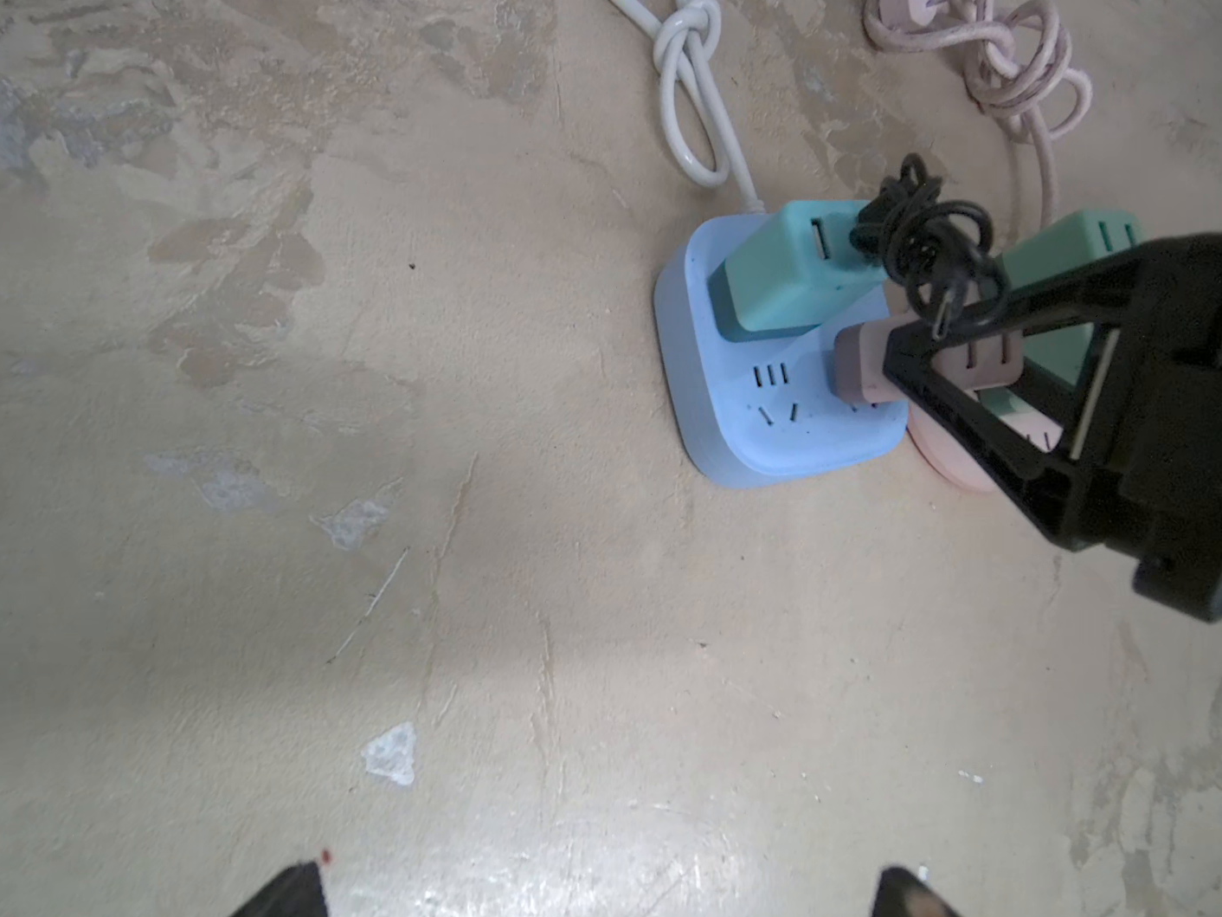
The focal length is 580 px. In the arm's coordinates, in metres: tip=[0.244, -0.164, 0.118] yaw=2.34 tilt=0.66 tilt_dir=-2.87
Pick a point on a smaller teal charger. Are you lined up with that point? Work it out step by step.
Smaller teal charger: pixel (796, 272)
Spot straight below the gripper: (479, 699)
Error right in the image ≈ 0.089 m
Error up in the image ≈ 0.129 m
Image right, in the arm's axes = (cos(yaw), sin(yaw)) = (cos(2.34), sin(2.34)) = (-0.696, 0.718)
Image up, in the arm's axes = (-sin(yaw), cos(yaw)) = (-0.718, -0.696)
Move = error right · image right + error up · image up = 0.089 · (-0.696, 0.718) + 0.129 · (-0.718, -0.696) = (-0.155, -0.026) m
Goal = tip + move = (0.244, -0.164) + (-0.155, -0.026) = (0.089, -0.190) m
Distance to move = √((-0.155)² + (-0.026)²) = 0.157 m
Lined up (within 0.02 m)? 0.157 ≥ 0.02, so no
